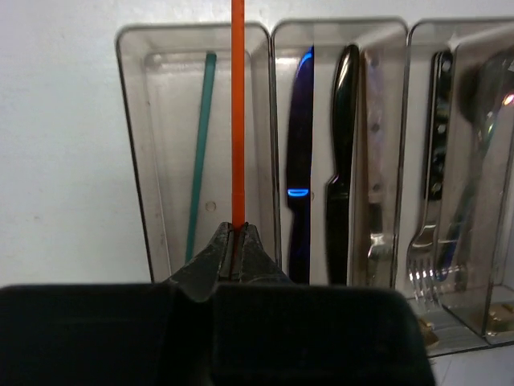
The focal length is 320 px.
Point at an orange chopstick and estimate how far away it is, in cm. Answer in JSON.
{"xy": [239, 182], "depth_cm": 14.2}
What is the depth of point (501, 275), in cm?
30.5
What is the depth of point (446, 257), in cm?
28.3
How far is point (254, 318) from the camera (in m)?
0.032
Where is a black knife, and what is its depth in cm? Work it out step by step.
Location: (299, 160)
Opposite edges: (286, 164), (311, 165)
Span in pixels = sqrt((311 - 286)^2 + (165 - 164)^2) = 25 px
True span: about 1.9 cm
Distance from the camera = focal length * true span / span in pixels = 320 * 1.9 / 25 = 24.3 cm
